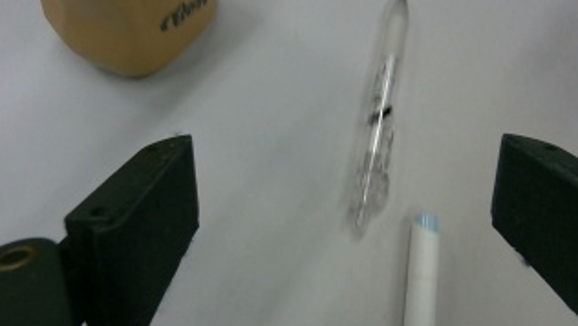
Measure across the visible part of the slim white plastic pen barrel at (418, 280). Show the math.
True span ~ 1.3 cm
Edge pixels: (407, 280), (436, 282)
Apparent span = sqrt((436 - 407)**2 + (282 - 280)**2) = 29 px
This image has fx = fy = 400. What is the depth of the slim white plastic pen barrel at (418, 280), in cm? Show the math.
Distance from the camera = focal length * true span / apparent span = 400 * 1.3 / 29 = 17.9 cm
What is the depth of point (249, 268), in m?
0.170
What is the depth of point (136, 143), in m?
0.188
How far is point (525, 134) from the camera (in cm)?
21.9
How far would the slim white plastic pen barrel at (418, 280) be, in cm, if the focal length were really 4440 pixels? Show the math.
Distance from the camera = focal length * true span / apparent span = 4440 * 1.3 / 29 = 199.0 cm
